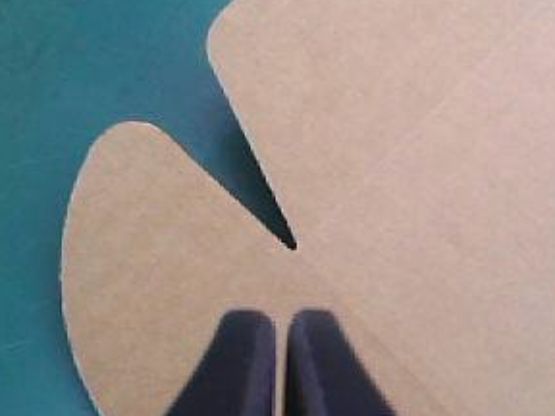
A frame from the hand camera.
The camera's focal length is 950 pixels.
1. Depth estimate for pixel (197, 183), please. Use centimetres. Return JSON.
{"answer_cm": 39.0}
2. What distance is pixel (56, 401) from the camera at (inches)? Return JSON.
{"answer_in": 15.2}
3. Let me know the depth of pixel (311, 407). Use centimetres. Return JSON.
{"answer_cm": 9.5}
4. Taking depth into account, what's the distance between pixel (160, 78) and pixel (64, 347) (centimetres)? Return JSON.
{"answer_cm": 13.4}
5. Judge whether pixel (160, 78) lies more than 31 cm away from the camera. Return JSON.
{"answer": true}
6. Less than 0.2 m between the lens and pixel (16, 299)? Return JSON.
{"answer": false}
